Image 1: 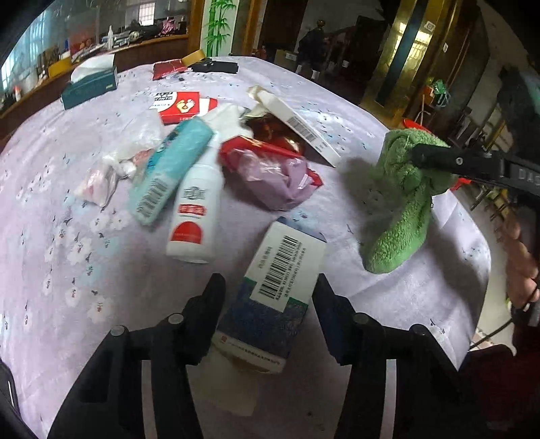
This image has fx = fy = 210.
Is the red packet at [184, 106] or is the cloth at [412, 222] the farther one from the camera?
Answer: the red packet
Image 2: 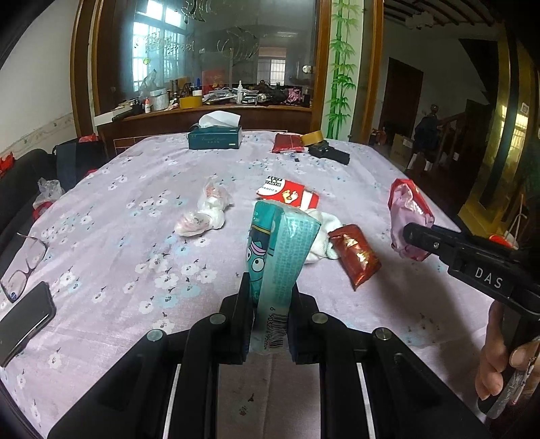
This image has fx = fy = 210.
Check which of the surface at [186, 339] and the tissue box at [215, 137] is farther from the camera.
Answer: the tissue box at [215, 137]
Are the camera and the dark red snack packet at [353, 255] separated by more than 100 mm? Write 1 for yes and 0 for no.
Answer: 1
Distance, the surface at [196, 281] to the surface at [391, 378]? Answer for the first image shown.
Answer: 152 mm
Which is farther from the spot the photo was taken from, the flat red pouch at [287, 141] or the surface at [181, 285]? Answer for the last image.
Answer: the flat red pouch at [287, 141]
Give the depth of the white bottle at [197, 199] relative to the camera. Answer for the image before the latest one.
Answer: 118 mm
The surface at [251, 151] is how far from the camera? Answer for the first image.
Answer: 128 mm
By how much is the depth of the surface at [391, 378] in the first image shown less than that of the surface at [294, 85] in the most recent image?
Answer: 743 mm
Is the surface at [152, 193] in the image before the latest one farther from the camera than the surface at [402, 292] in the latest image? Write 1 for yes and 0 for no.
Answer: 0
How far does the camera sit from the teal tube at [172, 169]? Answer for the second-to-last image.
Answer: 112 mm
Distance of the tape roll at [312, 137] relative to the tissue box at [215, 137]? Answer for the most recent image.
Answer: 280 mm
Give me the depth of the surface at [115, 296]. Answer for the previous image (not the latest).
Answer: 105 mm
